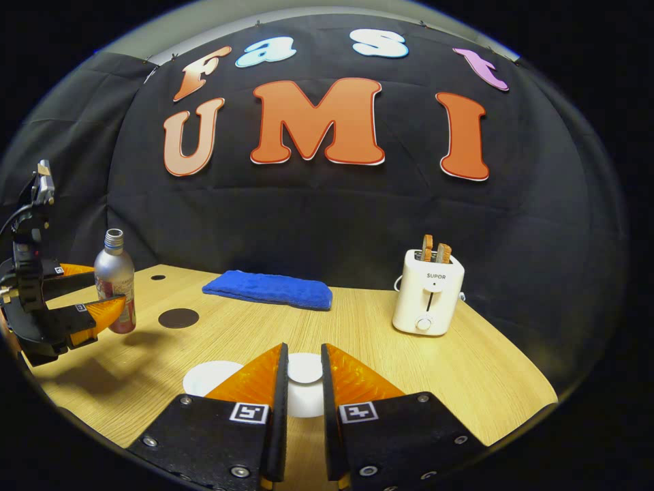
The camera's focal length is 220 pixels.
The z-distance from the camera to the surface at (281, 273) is 70 cm.
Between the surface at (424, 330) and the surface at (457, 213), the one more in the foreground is the surface at (424, 330).
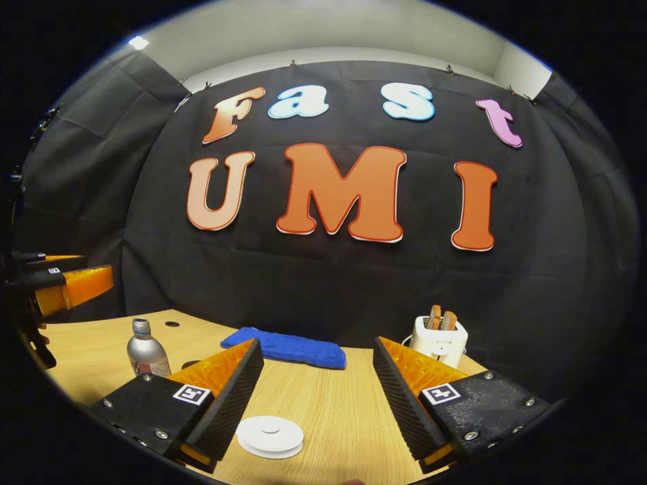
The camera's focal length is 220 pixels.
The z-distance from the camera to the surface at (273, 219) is 66 cm.
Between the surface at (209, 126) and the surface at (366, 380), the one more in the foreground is the surface at (366, 380).
